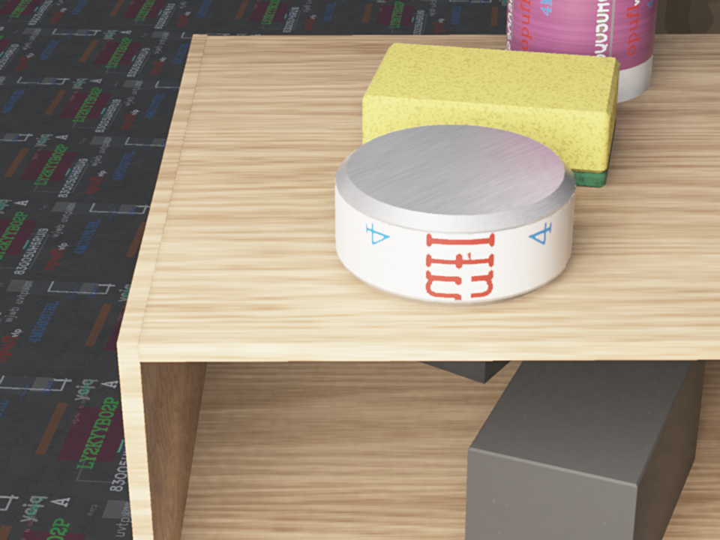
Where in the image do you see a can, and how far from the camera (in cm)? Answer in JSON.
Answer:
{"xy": [454, 214], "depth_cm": 56.3}

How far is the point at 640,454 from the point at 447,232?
0.402 feet

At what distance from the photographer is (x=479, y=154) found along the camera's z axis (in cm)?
60.6

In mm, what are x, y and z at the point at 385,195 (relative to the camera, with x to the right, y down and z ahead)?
(9, -25, 576)

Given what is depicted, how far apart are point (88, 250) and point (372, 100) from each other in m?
2.808

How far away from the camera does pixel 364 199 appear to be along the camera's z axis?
1.890ft

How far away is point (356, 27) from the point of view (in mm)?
4556

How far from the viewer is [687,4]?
3.417 meters

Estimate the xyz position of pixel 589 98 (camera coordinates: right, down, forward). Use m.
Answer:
(0.090, -0.067, 0.660)

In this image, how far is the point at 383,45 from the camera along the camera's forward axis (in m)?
0.802

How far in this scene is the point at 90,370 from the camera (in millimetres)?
3005

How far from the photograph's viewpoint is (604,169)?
658 mm

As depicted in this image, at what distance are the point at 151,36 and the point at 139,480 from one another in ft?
13.149

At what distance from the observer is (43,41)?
14.663 ft

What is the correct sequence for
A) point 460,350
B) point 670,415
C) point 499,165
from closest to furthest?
point 460,350, point 499,165, point 670,415

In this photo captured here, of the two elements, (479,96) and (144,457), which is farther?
(479,96)

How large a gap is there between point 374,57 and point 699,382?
21.6cm

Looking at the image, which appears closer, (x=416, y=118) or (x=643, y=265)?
(x=643, y=265)

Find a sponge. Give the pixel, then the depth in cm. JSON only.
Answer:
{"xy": [502, 98], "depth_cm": 66.1}
